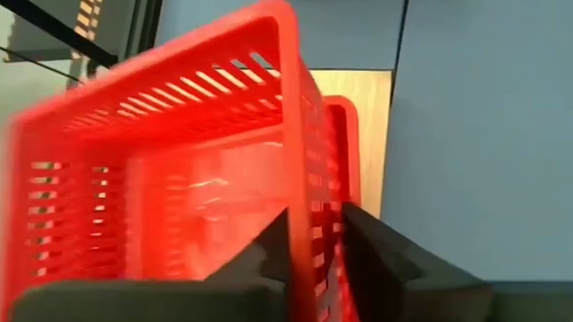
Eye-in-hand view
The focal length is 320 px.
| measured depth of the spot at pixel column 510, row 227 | 20.4 cm |
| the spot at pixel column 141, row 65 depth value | 11.8 cm |
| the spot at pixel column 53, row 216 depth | 16.8 cm |
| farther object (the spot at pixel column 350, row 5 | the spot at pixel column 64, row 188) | the spot at pixel column 350, row 5 |
